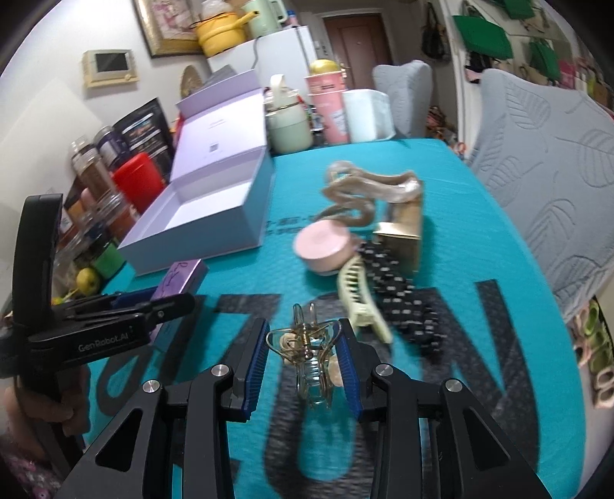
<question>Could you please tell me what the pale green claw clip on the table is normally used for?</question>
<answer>It is normally used for holding hair in place.</answer>
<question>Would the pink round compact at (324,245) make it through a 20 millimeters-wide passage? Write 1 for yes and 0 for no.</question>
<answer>0</answer>
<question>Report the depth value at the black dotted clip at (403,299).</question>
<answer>Approx. 154 millimeters.</answer>
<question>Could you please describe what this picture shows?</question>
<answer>A black gripper holds a shiny metallic claw clip over a turquoise-covered table with hair accessories, a round pink item and an open pale box, in a cluttered room with patterned chairs.</answer>
